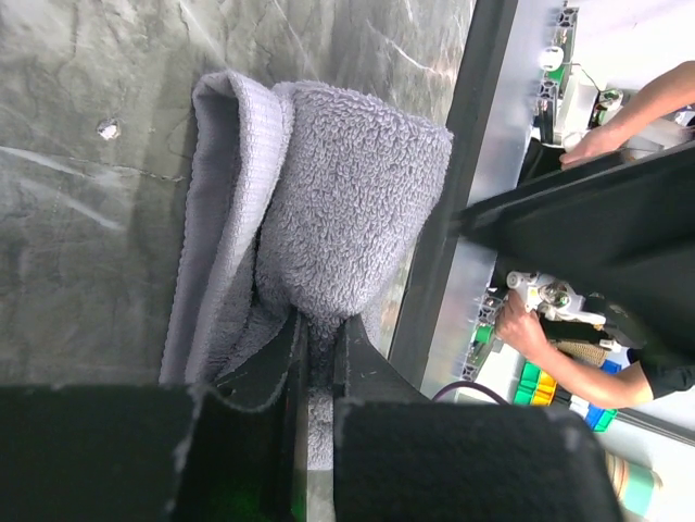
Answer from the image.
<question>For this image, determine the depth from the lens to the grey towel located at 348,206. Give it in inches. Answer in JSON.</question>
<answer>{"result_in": 4.7}</answer>
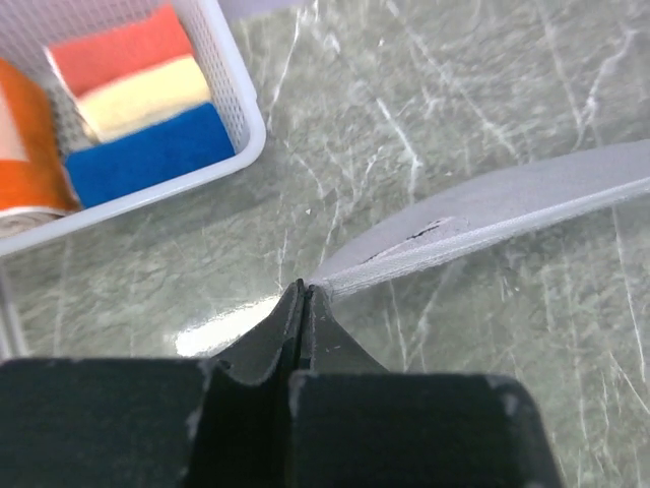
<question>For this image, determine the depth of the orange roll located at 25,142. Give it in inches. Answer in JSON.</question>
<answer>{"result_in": 14.9}</answer>
